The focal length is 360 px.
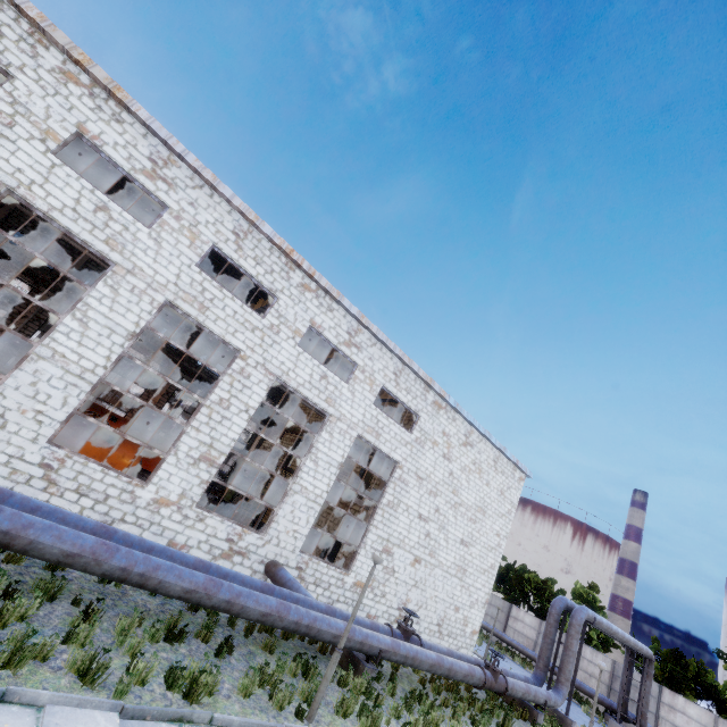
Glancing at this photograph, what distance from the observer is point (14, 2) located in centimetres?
959

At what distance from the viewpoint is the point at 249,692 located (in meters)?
6.98

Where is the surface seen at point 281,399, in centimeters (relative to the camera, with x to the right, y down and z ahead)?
(-749, 325, 3306)

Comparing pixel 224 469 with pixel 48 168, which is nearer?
pixel 48 168

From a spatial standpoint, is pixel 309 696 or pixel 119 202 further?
pixel 119 202

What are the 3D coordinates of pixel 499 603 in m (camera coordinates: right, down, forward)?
(13.46, 23.81, 36.03)

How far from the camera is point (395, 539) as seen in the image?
16.9 meters

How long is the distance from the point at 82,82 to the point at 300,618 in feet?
52.8

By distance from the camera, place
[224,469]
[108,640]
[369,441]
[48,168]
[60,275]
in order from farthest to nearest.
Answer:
[224,469], [60,275], [369,441], [48,168], [108,640]

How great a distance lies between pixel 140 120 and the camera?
11.3 meters

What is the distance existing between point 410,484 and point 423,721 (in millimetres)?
8952

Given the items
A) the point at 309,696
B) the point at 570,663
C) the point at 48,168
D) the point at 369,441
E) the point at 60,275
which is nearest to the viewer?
the point at 309,696

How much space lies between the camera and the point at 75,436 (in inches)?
491

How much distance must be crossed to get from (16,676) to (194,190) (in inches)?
493

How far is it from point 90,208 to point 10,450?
6.95 meters

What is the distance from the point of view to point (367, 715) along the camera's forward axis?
827 centimetres

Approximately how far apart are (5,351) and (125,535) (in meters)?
22.8

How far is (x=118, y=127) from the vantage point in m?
11.0

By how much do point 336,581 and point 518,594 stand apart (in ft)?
115

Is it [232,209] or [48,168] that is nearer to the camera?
[48,168]

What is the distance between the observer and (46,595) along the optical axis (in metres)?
6.80

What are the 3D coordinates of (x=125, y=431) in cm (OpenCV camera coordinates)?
(-1466, 416, 2239)

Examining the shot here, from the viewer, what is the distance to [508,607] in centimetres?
3531
